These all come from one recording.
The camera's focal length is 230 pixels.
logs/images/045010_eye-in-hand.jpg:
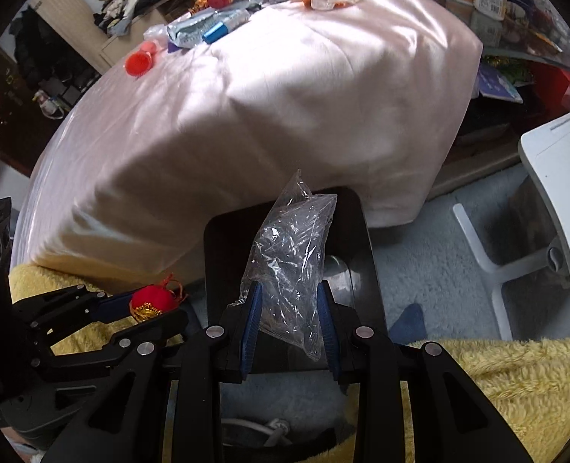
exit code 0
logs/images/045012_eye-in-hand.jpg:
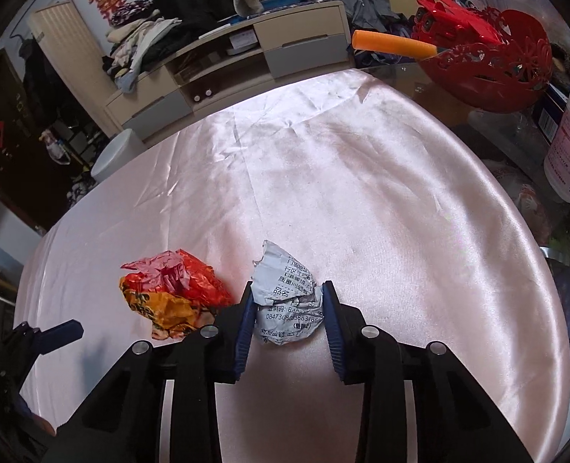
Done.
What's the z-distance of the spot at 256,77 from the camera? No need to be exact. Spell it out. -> Forty-six inches
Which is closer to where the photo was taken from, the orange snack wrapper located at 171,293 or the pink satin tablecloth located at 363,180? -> The orange snack wrapper
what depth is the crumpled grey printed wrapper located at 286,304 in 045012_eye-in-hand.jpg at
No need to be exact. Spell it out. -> Four inches
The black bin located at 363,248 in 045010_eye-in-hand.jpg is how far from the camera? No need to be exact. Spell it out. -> Nine inches
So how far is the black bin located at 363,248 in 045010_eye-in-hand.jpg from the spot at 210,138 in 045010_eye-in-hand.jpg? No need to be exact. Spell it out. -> Seven inches
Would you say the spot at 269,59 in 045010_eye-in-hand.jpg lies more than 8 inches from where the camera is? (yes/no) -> No
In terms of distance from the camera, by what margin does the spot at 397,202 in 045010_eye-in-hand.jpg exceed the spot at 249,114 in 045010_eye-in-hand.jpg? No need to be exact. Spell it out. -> Six inches
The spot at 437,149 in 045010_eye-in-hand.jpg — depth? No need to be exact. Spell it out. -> Seven inches
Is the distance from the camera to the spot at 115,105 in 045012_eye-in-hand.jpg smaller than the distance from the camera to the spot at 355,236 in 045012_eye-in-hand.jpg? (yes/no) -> No
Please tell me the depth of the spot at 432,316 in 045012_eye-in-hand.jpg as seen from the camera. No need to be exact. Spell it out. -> Four inches
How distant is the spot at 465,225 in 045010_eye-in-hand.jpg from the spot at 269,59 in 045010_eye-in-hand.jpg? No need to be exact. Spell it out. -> Twenty inches
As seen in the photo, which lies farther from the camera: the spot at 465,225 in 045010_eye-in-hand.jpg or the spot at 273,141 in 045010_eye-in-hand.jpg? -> The spot at 465,225 in 045010_eye-in-hand.jpg
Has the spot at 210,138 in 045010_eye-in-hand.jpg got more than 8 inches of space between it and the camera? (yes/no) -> No
